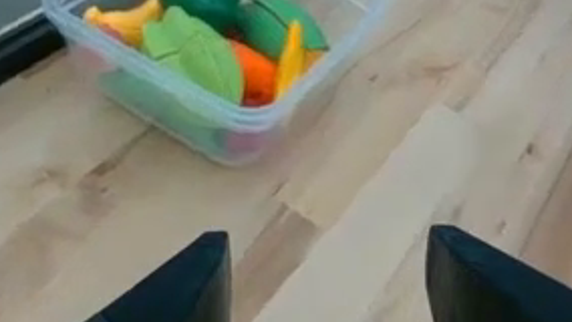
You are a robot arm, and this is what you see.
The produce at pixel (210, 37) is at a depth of 383 mm.
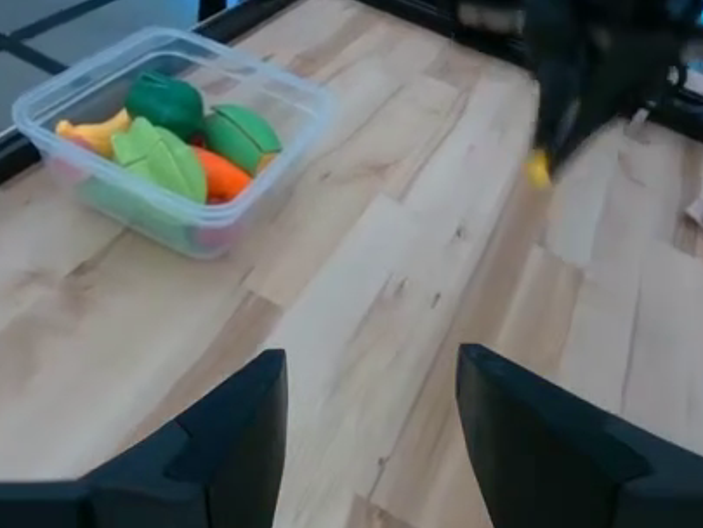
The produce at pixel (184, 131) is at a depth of 396 mm.
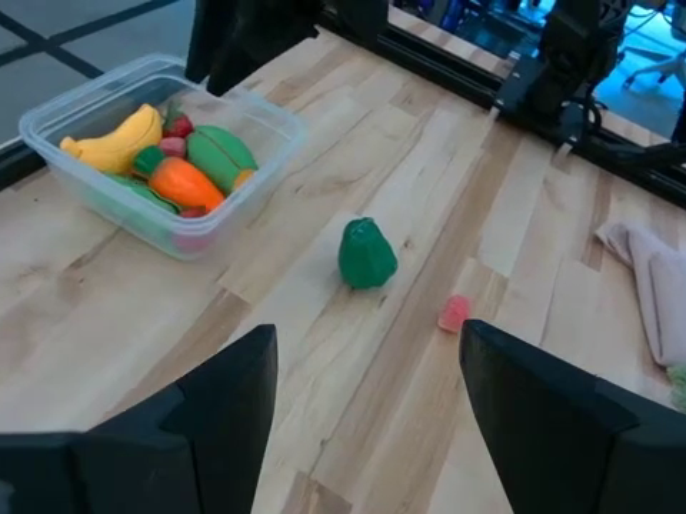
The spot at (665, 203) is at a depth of 637 mm.
